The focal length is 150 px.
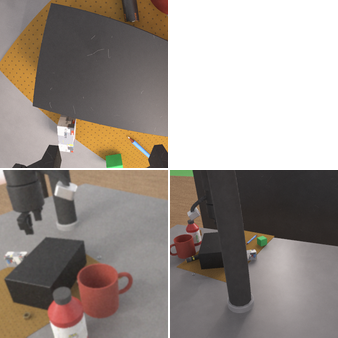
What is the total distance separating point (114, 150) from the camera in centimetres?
29.6

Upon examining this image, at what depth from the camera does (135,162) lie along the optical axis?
1.027 ft

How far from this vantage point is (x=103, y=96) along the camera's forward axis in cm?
15.8

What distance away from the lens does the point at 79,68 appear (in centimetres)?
14.7

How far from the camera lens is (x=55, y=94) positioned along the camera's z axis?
0.161m

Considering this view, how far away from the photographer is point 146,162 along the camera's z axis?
312 mm

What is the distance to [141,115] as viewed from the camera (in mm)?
165

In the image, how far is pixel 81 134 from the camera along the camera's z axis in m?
0.281

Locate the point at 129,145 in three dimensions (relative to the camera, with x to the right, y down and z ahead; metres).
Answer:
(0.098, 0.135, 0.288)

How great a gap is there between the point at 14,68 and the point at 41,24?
0.090 metres

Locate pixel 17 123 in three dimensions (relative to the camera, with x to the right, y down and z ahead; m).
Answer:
(-0.146, 0.084, 0.286)

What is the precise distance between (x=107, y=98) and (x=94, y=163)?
24.5 cm

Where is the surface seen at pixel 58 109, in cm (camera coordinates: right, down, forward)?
(-3.0, 3.0, 16.9)

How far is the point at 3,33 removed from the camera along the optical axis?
21.2 cm

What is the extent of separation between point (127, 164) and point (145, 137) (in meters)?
0.099

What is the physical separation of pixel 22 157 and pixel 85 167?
0.175 meters
